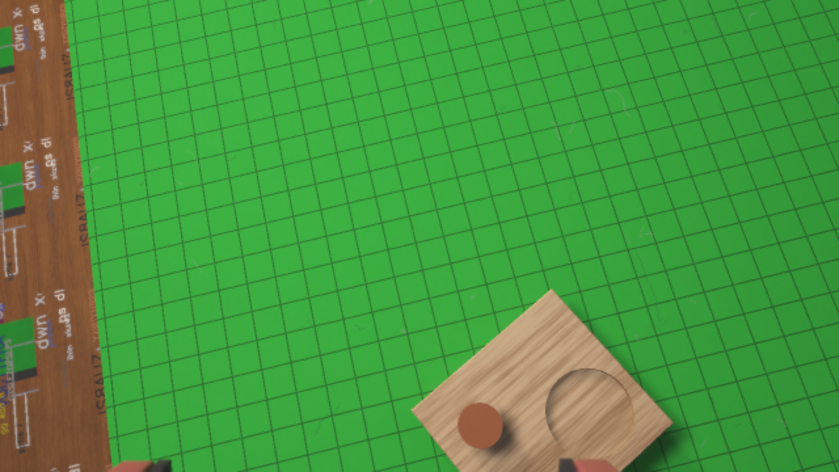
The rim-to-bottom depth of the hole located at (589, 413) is 0.3 cm.
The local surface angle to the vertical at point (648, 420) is 90 deg.
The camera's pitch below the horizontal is 75 deg.
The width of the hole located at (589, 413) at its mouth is 3.8 cm.
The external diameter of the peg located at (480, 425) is 1.9 cm.
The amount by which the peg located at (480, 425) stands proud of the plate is 1.1 cm.
